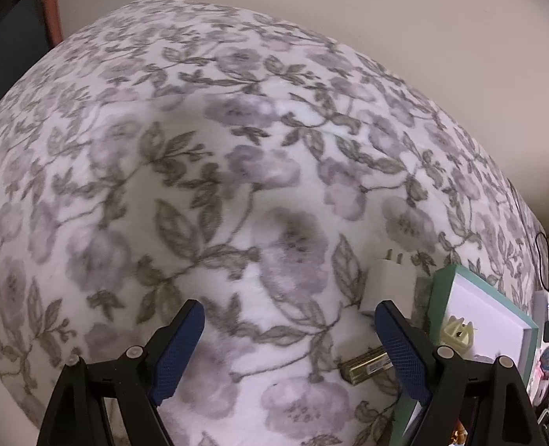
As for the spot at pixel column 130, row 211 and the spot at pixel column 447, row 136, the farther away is the spot at pixel column 447, row 136.
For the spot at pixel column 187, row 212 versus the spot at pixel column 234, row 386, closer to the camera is the spot at pixel column 234, row 386.
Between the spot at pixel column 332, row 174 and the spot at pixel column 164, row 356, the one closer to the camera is the spot at pixel column 164, row 356.
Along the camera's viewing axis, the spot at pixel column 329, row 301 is 18 centimeters out.
